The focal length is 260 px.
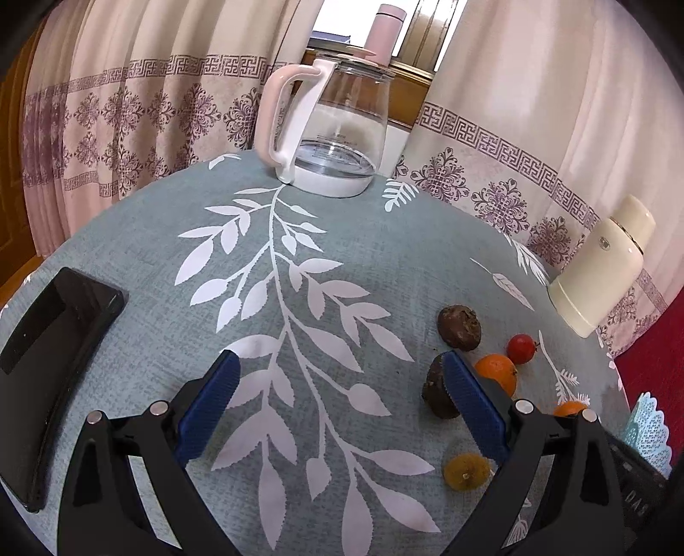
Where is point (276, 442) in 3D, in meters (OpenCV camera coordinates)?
(-0.032, 0.081, 0.112)

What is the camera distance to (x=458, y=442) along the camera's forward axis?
5.30 inches

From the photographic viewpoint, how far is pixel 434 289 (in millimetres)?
246

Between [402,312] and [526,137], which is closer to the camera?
[402,312]

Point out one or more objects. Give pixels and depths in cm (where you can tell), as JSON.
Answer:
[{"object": "red fruit", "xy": [522, 349], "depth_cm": 19.6}, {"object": "glass kettle", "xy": [334, 128]}, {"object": "dark flat tray", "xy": [47, 355]}, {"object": "small yellow-brown fruit", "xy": [466, 471], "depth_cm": 10.4}]

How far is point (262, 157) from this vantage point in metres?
0.281

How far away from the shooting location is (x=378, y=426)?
134 mm

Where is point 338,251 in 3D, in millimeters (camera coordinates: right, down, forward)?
(-1, -27, 243)

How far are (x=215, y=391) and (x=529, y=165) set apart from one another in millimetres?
603

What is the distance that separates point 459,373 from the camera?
3.67 inches

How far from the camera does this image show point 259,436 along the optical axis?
0.111 m

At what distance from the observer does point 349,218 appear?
0.299m

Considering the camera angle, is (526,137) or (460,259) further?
(526,137)

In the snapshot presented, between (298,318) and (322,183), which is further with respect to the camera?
(322,183)

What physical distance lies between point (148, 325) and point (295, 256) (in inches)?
5.11

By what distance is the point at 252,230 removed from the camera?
225mm

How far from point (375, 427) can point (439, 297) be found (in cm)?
14.6

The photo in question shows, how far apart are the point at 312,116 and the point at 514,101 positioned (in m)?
0.415
